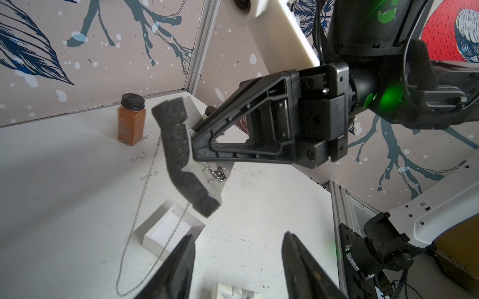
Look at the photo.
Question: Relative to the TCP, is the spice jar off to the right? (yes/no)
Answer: No.

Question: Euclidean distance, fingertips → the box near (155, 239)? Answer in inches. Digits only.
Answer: 9.9

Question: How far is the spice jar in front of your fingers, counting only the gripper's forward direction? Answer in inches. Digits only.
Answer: 11.1

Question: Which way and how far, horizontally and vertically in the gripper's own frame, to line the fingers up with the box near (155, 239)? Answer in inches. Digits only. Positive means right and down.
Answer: -5.5, 6.7

